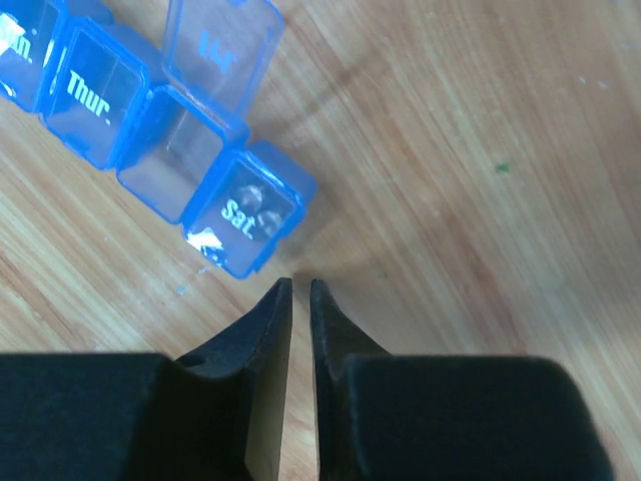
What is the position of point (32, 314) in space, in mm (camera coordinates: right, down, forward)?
(-150, 40, 202)

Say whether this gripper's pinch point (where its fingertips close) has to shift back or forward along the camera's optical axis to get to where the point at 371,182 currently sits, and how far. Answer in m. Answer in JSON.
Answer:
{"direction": "back", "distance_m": 0.020}

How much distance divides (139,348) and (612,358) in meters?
0.201

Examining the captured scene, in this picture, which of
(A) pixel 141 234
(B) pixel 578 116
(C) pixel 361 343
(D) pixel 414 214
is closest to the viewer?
(C) pixel 361 343

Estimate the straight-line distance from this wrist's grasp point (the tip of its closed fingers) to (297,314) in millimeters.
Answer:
16

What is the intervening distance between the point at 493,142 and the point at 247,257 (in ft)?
0.272

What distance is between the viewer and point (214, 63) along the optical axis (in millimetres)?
119

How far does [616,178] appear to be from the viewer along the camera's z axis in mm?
111

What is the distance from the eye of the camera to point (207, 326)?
0.175 metres

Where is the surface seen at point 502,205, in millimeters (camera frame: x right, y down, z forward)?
(58, -10, 122)

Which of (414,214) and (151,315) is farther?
(151,315)

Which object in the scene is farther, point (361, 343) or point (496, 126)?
point (496, 126)

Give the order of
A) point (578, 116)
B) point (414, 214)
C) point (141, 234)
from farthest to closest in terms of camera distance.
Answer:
point (141, 234) > point (414, 214) > point (578, 116)

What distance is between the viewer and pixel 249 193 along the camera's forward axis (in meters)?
0.116

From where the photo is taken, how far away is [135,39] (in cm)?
11.8

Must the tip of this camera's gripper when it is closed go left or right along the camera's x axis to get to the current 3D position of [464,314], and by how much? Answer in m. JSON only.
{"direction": "right", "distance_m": 0.060}

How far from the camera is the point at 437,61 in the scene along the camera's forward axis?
0.361 feet

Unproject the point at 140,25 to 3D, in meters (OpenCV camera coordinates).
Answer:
(-0.058, -0.069, 0.126)

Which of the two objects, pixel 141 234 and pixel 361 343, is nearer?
pixel 361 343

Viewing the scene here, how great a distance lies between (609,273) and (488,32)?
3.29 inches

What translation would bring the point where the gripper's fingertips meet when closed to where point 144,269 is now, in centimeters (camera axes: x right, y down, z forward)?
(-6.9, -0.6, 2.1)

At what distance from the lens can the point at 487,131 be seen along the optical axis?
0.114 m

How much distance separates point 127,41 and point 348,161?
75 millimetres

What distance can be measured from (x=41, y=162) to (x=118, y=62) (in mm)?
78

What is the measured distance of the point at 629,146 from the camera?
4.22 inches

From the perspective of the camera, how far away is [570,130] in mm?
109
